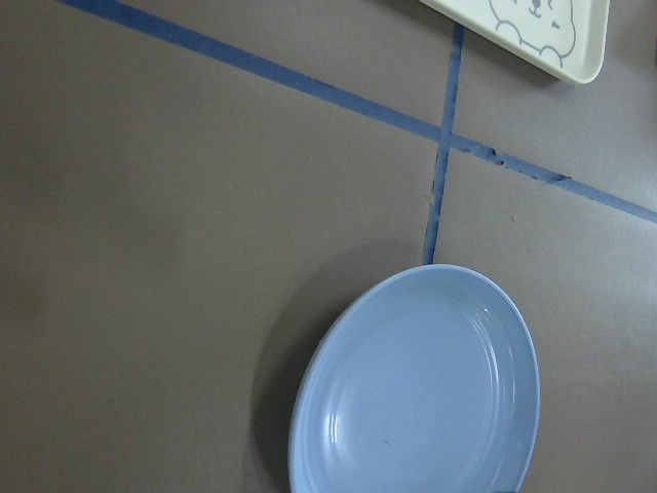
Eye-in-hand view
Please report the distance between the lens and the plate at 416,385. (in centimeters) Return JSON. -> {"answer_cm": 31.6}
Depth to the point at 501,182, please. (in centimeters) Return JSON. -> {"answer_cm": 35.6}
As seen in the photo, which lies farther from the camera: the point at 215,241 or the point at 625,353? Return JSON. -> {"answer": "point at 625,353"}
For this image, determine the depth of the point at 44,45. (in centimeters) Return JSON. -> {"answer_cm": 20.7}
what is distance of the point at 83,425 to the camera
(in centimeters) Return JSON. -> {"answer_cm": 22.1}
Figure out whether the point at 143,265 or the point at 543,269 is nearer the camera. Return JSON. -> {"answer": "point at 143,265"}
